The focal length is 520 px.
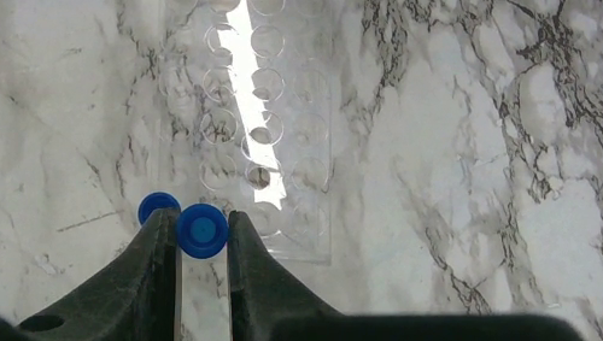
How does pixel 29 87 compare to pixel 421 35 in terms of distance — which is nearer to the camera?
pixel 29 87

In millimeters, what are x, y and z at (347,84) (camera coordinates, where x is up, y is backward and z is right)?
(42, -262, 22)

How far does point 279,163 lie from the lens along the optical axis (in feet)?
0.828

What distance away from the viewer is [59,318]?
0.071 meters

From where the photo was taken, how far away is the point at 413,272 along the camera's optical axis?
0.258 metres

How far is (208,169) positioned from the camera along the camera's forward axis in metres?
0.246

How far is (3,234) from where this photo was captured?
0.228 meters

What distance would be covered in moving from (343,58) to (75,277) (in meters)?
0.166

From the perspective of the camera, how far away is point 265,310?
7.8cm

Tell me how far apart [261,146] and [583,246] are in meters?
0.162

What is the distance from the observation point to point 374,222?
0.257m

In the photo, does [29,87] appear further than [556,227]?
No

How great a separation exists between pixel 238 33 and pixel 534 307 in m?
0.193

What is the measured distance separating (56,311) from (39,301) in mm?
179

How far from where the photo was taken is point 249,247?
0.111 m

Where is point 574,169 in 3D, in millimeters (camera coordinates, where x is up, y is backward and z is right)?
(1, -276, 131)

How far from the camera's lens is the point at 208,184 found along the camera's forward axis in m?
0.246

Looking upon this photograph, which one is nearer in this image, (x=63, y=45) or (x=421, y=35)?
(x=63, y=45)

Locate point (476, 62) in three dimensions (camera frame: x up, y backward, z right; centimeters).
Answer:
(5.4, -27.4, 8.6)

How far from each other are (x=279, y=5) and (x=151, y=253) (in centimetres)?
18.7

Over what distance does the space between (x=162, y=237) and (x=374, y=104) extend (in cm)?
16.9
